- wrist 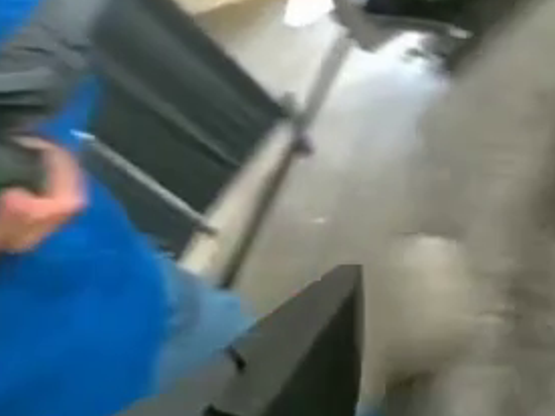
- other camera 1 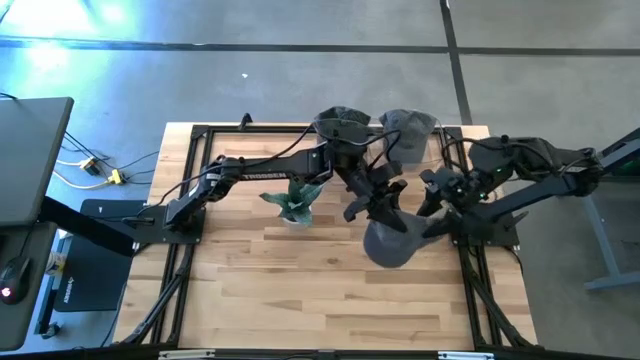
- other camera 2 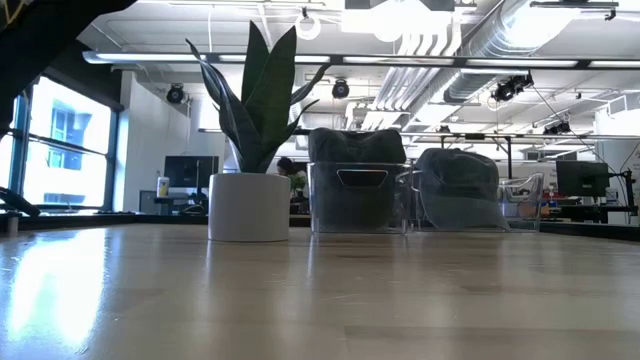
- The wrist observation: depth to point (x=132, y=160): 8.2 feet
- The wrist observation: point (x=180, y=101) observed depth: 8.5 feet
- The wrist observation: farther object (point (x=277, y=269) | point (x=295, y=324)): Point (x=277, y=269)
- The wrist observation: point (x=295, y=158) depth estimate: 8.7 feet
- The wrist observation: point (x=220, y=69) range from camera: 8.8 feet
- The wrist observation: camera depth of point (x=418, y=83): 7.7 feet
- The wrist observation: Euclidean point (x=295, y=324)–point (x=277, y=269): 7.3 feet
